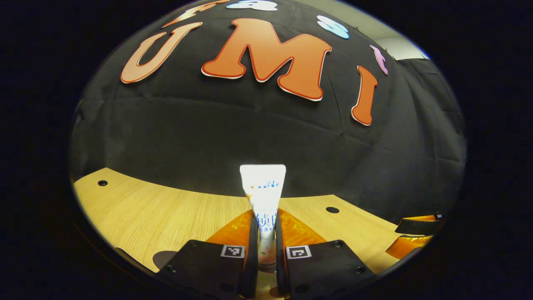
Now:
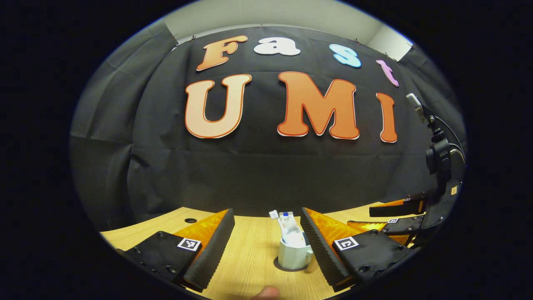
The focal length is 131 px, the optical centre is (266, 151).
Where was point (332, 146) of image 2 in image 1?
[278, 101]
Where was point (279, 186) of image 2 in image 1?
[188, 148]
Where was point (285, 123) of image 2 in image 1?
[215, 61]
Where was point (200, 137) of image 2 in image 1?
[125, 83]
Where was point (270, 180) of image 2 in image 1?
[178, 137]
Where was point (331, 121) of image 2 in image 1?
[284, 69]
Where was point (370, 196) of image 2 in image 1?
[323, 184]
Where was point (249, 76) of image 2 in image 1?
[200, 23]
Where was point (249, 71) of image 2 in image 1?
[205, 19]
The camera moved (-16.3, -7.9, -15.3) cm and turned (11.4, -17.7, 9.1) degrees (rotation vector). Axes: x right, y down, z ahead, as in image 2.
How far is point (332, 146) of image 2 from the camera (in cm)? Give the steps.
In image 1: (278, 101)
Lens distortion: too large to triangulate
Depth by eye ≈ 51.3 cm
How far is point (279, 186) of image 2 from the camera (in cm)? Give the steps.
In image 1: (188, 148)
Lens distortion: too large to triangulate
Depth by eye ≈ 53.7 cm
